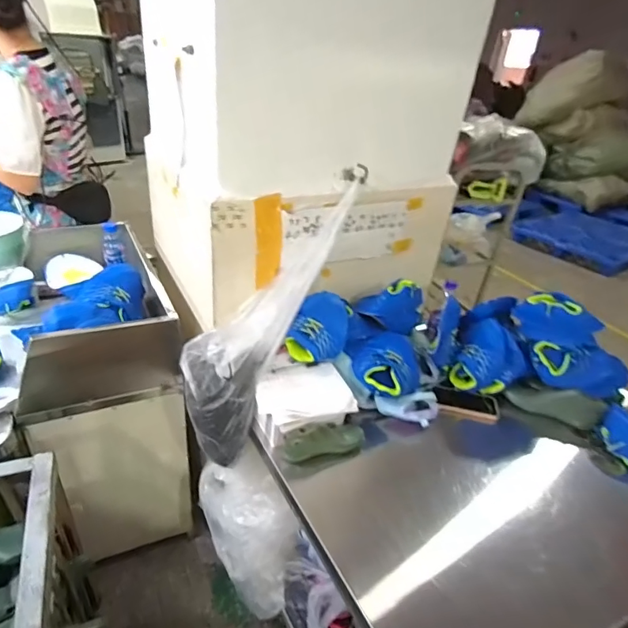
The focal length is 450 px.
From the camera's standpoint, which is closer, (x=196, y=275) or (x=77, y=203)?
(x=196, y=275)

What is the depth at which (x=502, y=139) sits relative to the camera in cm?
167.2

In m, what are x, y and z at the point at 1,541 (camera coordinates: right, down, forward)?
(-0.662, 0.481, 0.852)

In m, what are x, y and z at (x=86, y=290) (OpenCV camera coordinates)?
(-0.630, -0.063, 1.201)

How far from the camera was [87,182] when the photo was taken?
65.11 inches

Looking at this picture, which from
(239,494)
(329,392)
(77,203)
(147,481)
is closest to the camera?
(329,392)

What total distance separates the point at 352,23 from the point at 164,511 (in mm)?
1442

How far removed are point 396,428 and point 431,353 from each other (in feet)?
0.708

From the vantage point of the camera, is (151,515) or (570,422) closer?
(570,422)

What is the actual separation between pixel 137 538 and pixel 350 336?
1013 millimetres

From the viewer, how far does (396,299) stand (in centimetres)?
108.0

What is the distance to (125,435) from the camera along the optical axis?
1186mm

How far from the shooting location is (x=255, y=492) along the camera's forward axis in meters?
1.094

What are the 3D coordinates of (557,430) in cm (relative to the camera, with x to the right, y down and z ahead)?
(58.2, 28.6, 112.1)

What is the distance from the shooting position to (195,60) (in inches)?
36.13

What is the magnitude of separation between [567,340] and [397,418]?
1.469ft

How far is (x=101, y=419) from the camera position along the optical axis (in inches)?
44.05

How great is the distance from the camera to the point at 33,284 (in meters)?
1.440

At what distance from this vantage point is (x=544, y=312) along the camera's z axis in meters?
1.112

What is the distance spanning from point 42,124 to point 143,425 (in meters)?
0.984

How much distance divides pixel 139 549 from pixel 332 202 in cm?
127.6

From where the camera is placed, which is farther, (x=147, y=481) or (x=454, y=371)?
(x=147, y=481)

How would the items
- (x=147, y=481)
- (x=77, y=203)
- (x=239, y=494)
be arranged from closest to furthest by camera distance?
(x=239, y=494), (x=147, y=481), (x=77, y=203)
